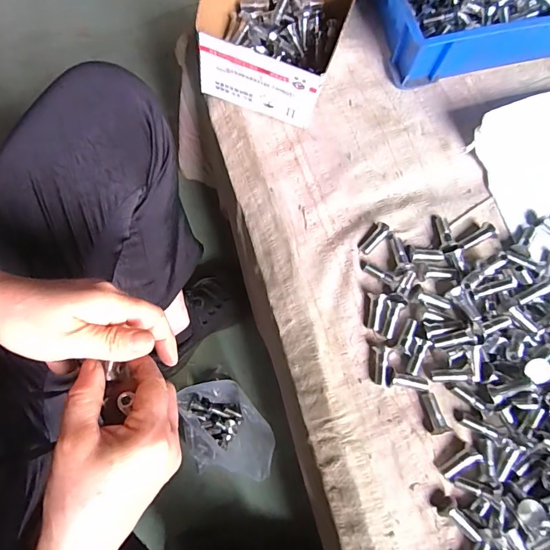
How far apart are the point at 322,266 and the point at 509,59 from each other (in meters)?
0.339

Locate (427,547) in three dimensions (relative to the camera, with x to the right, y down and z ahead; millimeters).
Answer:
(126, 229, 371)

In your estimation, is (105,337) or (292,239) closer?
(105,337)

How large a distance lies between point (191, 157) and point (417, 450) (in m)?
0.531

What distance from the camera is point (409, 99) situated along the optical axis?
49.3cm

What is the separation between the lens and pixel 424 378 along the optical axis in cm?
40.0

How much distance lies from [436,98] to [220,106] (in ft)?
0.820

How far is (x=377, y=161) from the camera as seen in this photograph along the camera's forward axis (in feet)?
1.528

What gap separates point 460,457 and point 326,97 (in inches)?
15.55

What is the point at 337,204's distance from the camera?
0.449 metres

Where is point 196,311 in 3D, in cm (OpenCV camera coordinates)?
(-11.6, 5.3, 59.6)

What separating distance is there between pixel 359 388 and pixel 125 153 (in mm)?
310

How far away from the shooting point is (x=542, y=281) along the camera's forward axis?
427 mm

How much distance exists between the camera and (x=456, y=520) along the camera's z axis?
0.368m

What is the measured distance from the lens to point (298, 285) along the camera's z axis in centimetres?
41.4

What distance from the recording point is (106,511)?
0.226 meters

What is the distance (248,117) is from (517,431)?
40.0cm

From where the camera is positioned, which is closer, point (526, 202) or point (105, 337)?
point (105, 337)

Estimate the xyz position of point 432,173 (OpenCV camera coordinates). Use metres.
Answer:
(0.171, -0.112, 0.473)

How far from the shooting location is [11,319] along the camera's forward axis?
0.228m

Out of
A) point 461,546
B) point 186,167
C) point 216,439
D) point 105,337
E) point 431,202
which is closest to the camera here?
point 105,337

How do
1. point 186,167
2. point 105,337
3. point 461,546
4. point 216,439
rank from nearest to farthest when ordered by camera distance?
point 105,337 < point 461,546 < point 216,439 < point 186,167

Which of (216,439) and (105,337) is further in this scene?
(216,439)
